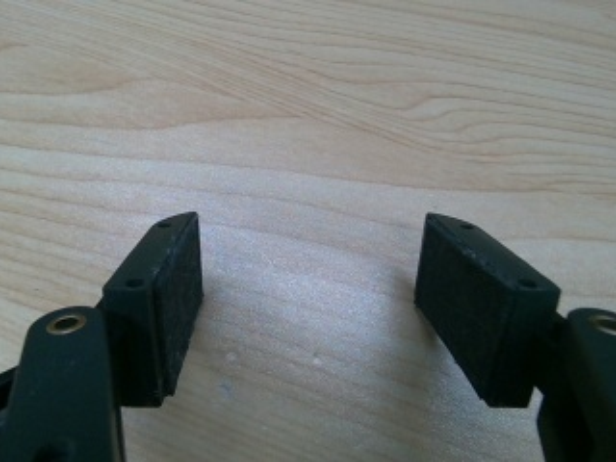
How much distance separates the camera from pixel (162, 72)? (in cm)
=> 14.5 centimetres
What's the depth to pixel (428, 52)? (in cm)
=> 15.8 centimetres
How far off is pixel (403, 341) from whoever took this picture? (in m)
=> 0.107 metres
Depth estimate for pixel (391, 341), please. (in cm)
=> 10.7 centimetres
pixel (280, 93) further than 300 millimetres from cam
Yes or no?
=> no
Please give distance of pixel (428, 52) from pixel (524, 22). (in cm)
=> 4.5 centimetres
